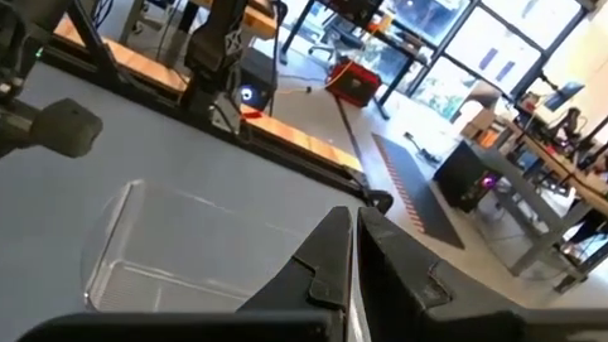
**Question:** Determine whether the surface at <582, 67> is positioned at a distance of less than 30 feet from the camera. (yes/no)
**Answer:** Yes.

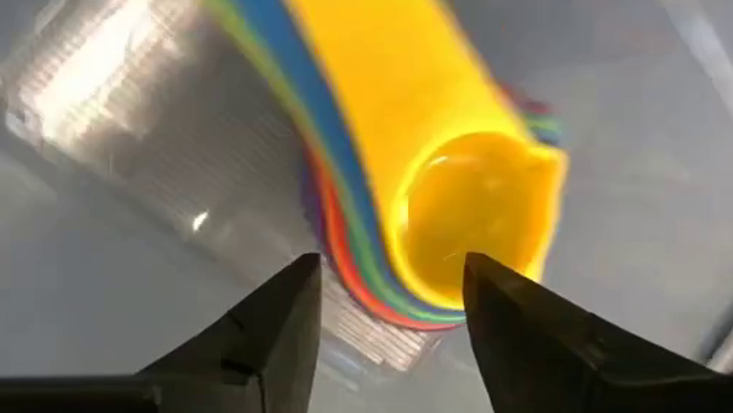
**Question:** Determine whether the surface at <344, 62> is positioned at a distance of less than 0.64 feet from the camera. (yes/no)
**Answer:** Yes.

